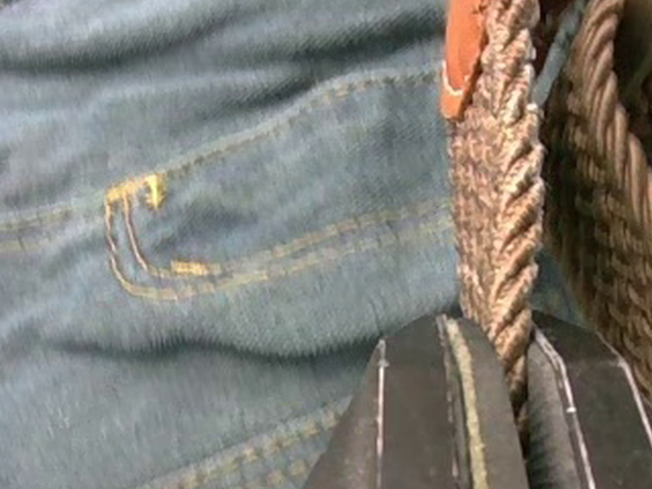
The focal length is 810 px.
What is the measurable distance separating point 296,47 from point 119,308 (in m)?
0.072

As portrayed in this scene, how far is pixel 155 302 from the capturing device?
17.8cm

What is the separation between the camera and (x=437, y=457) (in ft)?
0.208

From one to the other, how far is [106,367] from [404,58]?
0.094 m

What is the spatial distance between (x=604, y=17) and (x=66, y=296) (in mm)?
139

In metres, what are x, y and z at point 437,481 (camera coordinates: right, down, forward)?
(0.009, 0.019, 0.061)

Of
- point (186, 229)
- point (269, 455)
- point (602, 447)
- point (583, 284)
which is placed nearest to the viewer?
point (602, 447)

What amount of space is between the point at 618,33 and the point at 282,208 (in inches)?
3.46

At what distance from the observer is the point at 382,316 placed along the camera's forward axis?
0.150 metres

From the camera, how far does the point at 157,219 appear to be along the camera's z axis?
190 millimetres

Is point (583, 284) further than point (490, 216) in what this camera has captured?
Yes

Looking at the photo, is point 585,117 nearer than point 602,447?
No

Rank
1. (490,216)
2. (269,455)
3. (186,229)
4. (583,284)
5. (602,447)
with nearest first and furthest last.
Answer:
(602,447)
(490,216)
(583,284)
(269,455)
(186,229)

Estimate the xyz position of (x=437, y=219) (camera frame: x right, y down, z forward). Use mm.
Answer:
(21, -5, 153)

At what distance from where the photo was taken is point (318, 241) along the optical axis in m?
0.165

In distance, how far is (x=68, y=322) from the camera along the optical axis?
0.188 metres

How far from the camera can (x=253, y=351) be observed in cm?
16.3

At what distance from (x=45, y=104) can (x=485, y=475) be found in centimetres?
19.6

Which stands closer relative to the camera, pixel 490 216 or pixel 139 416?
pixel 490 216

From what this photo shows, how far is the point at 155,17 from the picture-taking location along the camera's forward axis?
22.0 cm

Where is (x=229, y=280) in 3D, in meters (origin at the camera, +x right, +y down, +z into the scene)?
(-0.020, 0.008, 0.172)

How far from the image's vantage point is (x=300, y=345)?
0.515ft
